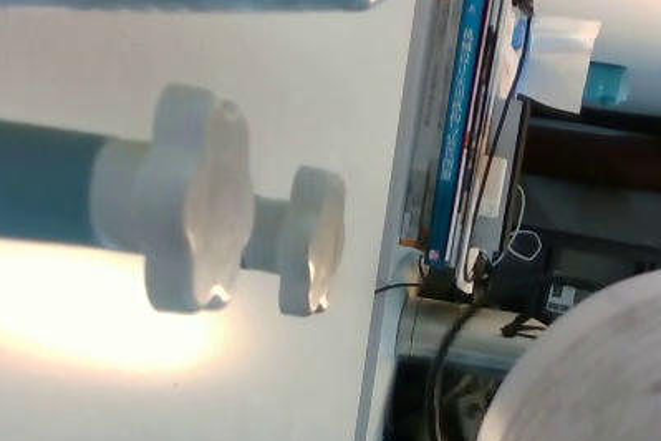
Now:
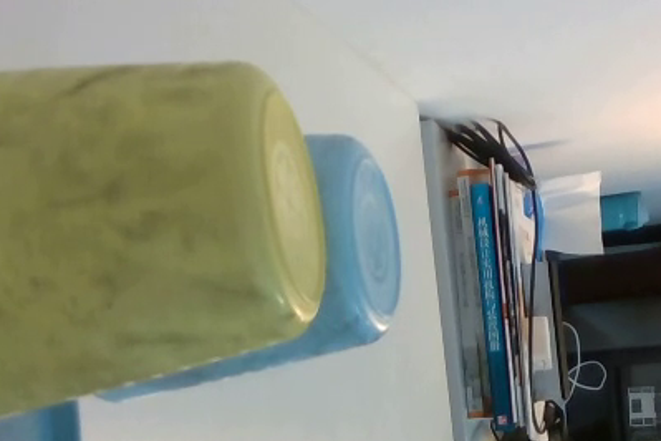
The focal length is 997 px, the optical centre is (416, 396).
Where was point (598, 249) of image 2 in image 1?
[575, 108]
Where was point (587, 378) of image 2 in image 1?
[521, 246]
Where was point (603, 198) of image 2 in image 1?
[593, 58]
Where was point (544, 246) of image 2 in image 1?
[522, 88]
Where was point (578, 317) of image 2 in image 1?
[528, 189]
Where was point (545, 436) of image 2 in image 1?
[470, 287]
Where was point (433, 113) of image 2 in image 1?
out of view
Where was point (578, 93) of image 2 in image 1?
out of view
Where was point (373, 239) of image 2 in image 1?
out of view
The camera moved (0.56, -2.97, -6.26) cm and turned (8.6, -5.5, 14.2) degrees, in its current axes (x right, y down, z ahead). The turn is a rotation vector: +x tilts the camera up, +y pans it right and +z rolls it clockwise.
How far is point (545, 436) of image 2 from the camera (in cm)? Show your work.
Match in image 1: (470, 287)
Lens distortion: small
Corrected for the turn = (470, 287) rotated by (-8.6, 5.5, -14.2) degrees = (555, 414)
Shift in y = 414 − 436 = -22 px
Pixels from centre = 414 − 396 = 18 px
Depth = (focal length × move down − pixels from centre × move ahead) ÷ shift = (997 × (-2.97) − 18 × (-6.26)) ÷ (-22) = (-2961.09 − (-112.68)) ÷ (-22) = -2848.41 ÷ (-22) = 129.5 cm
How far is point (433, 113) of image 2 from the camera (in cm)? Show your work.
Match in image 1: out of view, so can't triangulate
Estimated depth ≈ 111.0 cm
